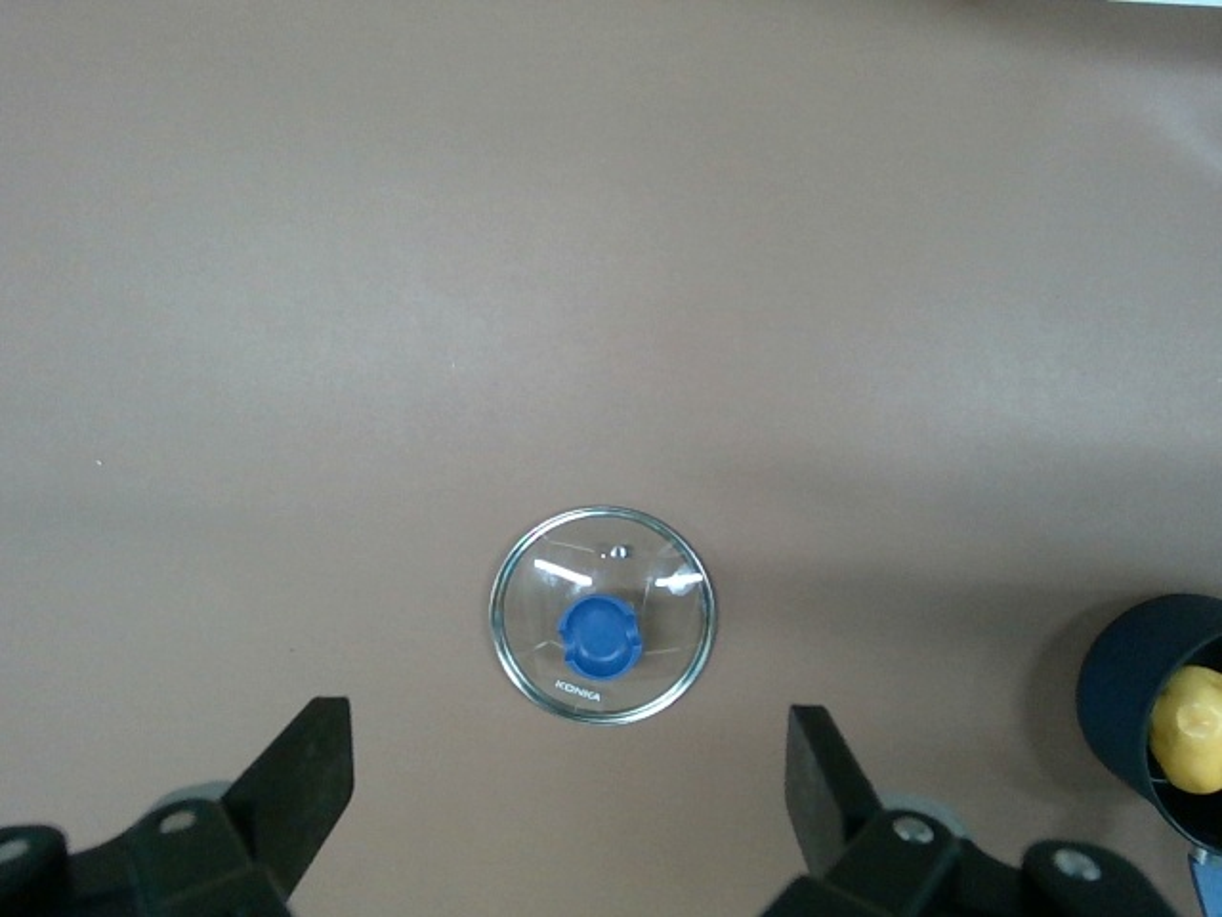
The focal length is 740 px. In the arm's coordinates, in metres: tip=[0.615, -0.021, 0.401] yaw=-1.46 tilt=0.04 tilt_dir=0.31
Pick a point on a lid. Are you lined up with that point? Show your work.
Lid: at (604, 606)
Where the gripper would land: (609, 524)
Offset right in the picture ≈ -0.003 m
Offset up in the picture ≈ -0.053 m
Picture right, in the arm's axes = (cos(yaw), sin(yaw)) = (cos(-1.46), sin(-1.46)) = (0.111, -0.994)
Picture up, in the arm's axes = (-sin(yaw), cos(yaw)) = (0.994, 0.111)
Move = offset right × picture right + offset up × picture up = -0.003 × (0.111, -0.994) + (-0.053) × (0.994, 0.111) = (-0.053, -0.003) m
Goal = tip + move = (0.615, -0.021) + (-0.053, -0.003) = (0.562, -0.024) m
Length of the move = √((-0.053)² + (-0.003)²) = 0.053 m
Lined up (within 0.02 m)? 0.053 ≥ 0.02, so no
